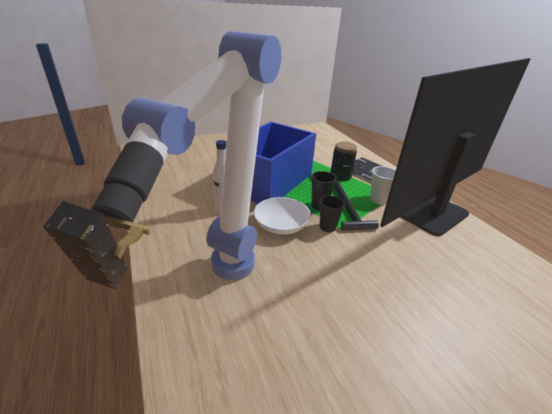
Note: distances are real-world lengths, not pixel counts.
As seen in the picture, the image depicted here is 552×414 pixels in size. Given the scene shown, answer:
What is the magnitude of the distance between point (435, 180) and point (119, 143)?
127.9 centimetres

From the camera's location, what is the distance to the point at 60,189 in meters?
2.203

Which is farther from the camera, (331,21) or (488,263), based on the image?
(331,21)

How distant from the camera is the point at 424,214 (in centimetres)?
104.3

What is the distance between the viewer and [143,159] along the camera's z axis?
491mm

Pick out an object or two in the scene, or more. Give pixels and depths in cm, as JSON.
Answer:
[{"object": "hammer", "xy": [353, 214], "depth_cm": 100.1}, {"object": "jar", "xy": [343, 160], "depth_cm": 117.6}, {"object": "cup", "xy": [321, 186], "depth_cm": 99.1}]

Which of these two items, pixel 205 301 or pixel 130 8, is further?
pixel 130 8

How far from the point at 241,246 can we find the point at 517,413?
59.3 centimetres

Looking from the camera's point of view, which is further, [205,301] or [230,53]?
[205,301]

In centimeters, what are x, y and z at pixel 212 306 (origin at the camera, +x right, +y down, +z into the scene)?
(-14.3, 22.1, 71.4)

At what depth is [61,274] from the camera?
156.2cm

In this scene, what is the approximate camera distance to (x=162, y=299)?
723 mm

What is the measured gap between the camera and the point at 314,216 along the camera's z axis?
102.4 cm

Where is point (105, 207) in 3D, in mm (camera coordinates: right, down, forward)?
(-235, 0, 440)

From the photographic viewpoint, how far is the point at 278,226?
37.90 inches

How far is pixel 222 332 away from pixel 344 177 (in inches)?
30.07

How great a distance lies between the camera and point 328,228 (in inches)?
37.26

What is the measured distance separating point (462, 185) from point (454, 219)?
1.753m
